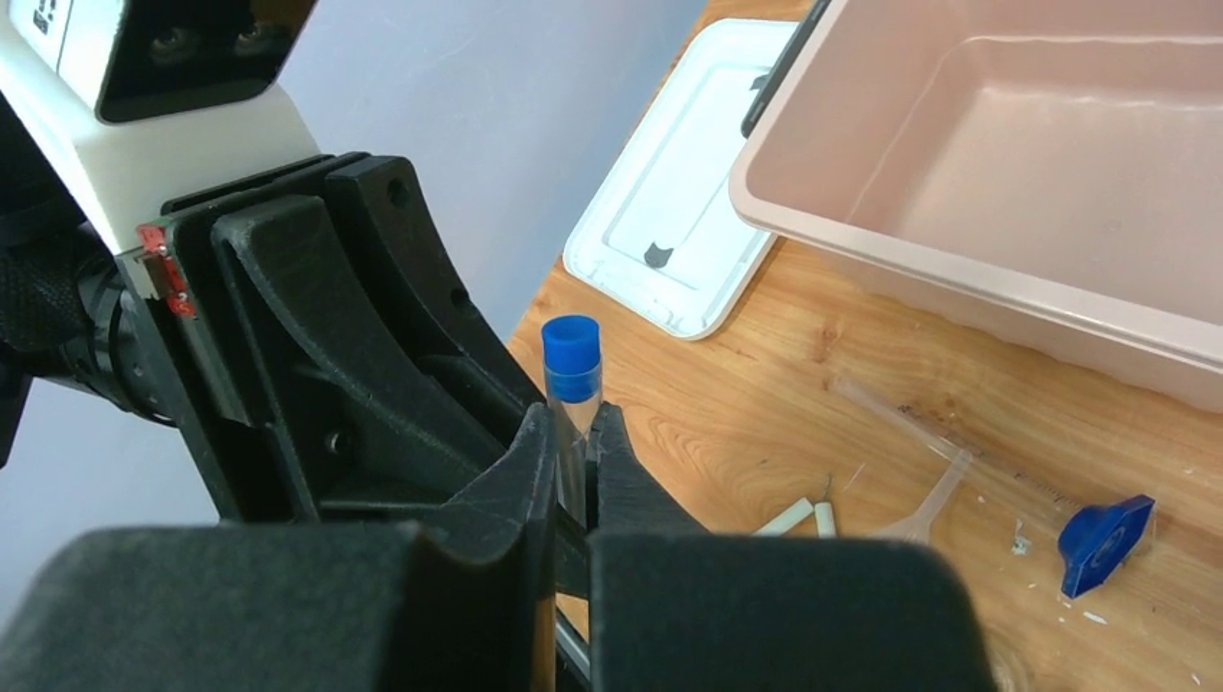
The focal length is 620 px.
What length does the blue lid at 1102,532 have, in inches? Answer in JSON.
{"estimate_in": 1.9}

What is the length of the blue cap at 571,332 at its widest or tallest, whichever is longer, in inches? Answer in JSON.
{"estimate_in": 0.7}

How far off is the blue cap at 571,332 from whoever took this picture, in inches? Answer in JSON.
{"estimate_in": 5.2}

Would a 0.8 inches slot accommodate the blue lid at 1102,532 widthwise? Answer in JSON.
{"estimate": false}

